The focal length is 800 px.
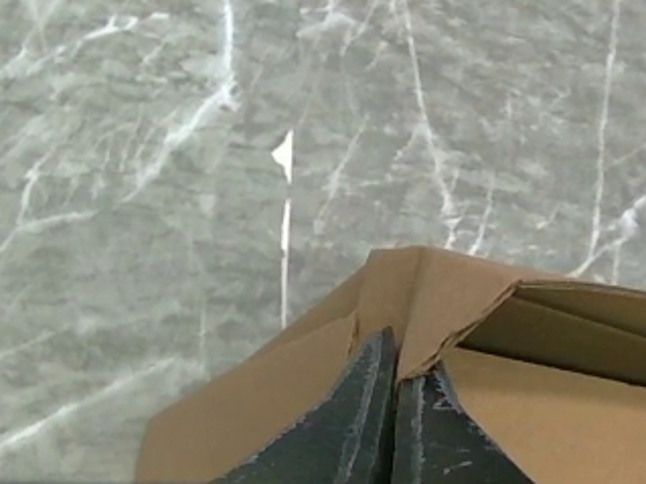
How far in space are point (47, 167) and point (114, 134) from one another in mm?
32

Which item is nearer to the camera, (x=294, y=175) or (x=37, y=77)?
(x=37, y=77)

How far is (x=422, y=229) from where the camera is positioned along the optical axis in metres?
0.410

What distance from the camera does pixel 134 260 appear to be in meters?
0.340

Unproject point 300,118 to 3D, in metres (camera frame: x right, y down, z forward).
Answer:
(-0.010, -0.061, 0.400)

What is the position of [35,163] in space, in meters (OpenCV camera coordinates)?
(-0.114, -0.031, 0.337)

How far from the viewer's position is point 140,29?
1.240 feet

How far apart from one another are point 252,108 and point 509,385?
0.828 ft

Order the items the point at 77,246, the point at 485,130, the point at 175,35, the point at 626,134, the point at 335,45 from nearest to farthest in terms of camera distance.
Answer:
1. the point at 77,246
2. the point at 175,35
3. the point at 335,45
4. the point at 485,130
5. the point at 626,134

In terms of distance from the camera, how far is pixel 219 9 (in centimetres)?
40.1

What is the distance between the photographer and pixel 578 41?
52.1 centimetres

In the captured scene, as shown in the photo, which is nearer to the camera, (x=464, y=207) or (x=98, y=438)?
(x=98, y=438)

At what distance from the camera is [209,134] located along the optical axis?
37.5 cm

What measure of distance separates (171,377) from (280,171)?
0.112 meters

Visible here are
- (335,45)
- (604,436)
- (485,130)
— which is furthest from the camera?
(485,130)

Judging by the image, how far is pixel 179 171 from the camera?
0.362 meters

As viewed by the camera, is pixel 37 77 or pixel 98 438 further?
pixel 37 77

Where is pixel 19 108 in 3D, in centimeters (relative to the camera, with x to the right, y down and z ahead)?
(-12.1, -5.4, 34.1)

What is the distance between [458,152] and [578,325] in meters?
0.275

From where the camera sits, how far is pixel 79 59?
14.18 inches

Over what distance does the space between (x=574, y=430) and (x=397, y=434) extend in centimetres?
9.4

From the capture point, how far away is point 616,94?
520mm

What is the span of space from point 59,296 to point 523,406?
0.695 feet
